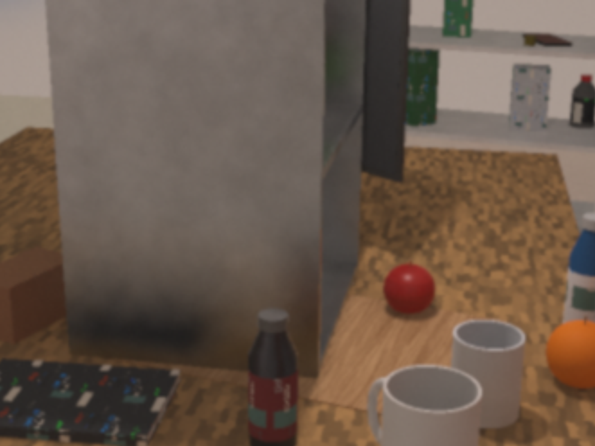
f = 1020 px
Given 200 cm, is the mug located at x=426, y=439 nearer the camera than that?
A: Yes
B: No
A
The bottle located at x=272, y=385 is how far from the camera?
A: 102.8 cm
B: 192.3 cm
A
nearer the camera? the point at x=333, y=65 or the point at x=220, y=277
A: the point at x=220, y=277
B: the point at x=333, y=65
A
Compute the depth of the point at x=254, y=387 in camera coordinates.
A: 57.9 cm
B: 103.8 cm
B
Depth estimate for the point at x=218, y=24, please.
A: 108.9 cm
B: 24.7 cm
C: 51.8 cm
D: 11.7 cm
A
